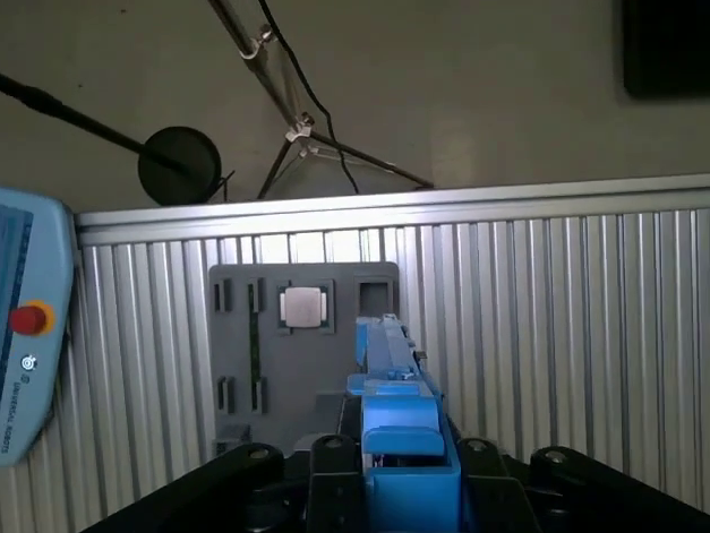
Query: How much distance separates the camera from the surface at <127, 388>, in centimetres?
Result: 49.1 centimetres.
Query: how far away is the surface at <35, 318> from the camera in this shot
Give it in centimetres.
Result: 43.5 centimetres.
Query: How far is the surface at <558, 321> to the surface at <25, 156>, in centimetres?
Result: 151.4 centimetres.
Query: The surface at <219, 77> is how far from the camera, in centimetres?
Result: 128.0 centimetres.
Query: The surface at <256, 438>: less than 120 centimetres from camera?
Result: Yes.
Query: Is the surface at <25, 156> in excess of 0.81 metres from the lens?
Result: Yes.
